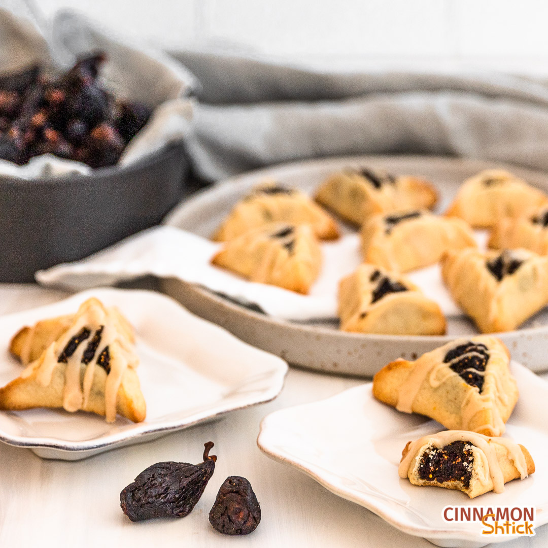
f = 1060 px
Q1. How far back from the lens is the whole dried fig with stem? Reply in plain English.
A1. 42.5 cm, roughly.

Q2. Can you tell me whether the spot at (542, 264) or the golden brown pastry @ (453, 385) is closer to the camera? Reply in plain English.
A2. Looks like the golden brown pastry @ (453, 385).

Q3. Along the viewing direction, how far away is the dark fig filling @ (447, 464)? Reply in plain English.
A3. I'd say 41.9 cm.

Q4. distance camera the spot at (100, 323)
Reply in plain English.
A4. Maybe 49.0 cm.

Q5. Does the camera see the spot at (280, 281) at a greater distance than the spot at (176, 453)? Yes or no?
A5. yes

